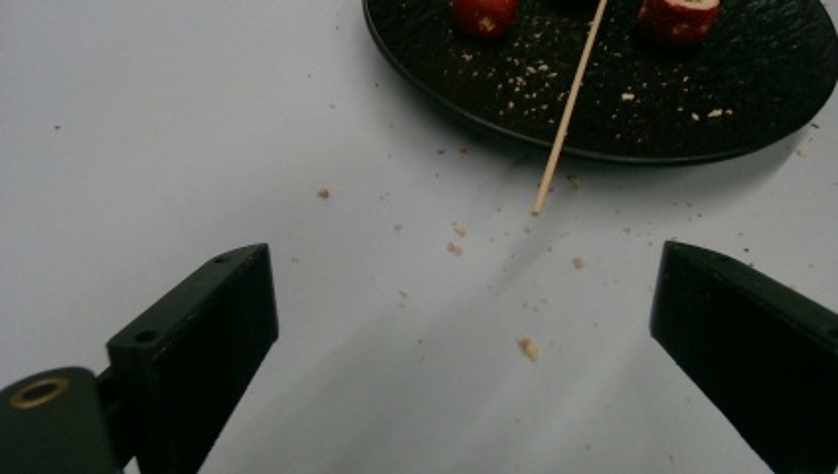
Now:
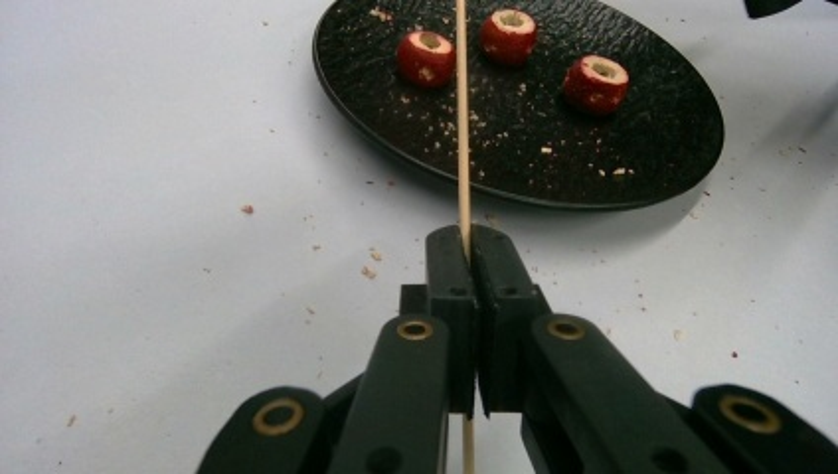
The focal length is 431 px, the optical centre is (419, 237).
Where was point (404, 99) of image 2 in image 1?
[466, 56]
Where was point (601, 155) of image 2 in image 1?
[691, 95]
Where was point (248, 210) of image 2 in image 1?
[323, 194]
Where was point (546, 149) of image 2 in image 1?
[627, 95]
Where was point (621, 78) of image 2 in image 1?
[710, 1]
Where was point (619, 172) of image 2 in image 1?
[715, 114]
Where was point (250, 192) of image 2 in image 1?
[321, 175]
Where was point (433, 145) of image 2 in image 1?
[507, 105]
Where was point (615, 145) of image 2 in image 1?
[705, 81]
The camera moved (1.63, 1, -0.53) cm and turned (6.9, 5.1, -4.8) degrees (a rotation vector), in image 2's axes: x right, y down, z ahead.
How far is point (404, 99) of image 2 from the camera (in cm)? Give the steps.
Match in image 1: (466, 56)
Lens distortion: small
Corrected for the turn = (466, 56) rotated by (-6.9, -5.1, 4.8) degrees = (438, 118)
Disparity in x = 438 - 404 = 34 px
Pixels from centre = 438 - 419 = 19 px
Depth = (focal length * move right - pixels from centre * move ahead) / disparity = (431 * 1.63 - 19 * (-0.53)) / 34 = (702.53 - (-10.07)) / 34 = 712.6 / 34 = 21.0 cm
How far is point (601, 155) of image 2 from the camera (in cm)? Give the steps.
Match in image 1: (691, 95)
Lens distortion: small
Corrected for the turn = (691, 95) rotated by (-6.9, -5.1, 4.8) degrees = (641, 176)
Disparity in x = 641 - 601 = 40 px
Pixels from centre = 641 - 419 = 222 px
Depth = (focal length * move right - pixels from centre * move ahead) / disparity = (431 * 1.63 - 222 * (-0.53)) / 40 = (702.53 - (-117.66)) / 40 = 820.19 / 40 = 20.5 cm
